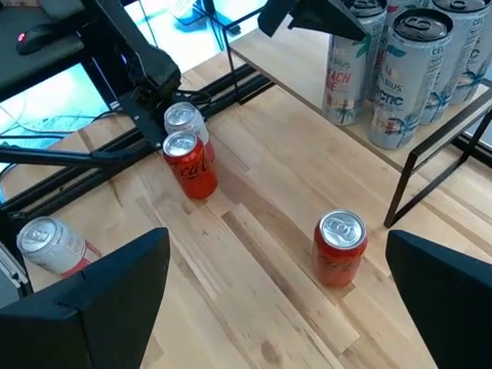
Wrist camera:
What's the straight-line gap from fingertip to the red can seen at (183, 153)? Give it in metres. My estimate: 0.421 metres.
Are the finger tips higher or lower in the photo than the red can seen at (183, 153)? The finger tips are lower in the photo.
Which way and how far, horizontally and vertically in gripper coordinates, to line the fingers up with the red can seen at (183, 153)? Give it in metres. Move the gripper 0.121 metres to the left and 0.079 metres down.
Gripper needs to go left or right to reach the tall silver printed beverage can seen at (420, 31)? That's right.
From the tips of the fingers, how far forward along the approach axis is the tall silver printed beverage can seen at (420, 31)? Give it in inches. 9.7 inches in the pointing direction.
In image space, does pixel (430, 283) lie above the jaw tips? No.
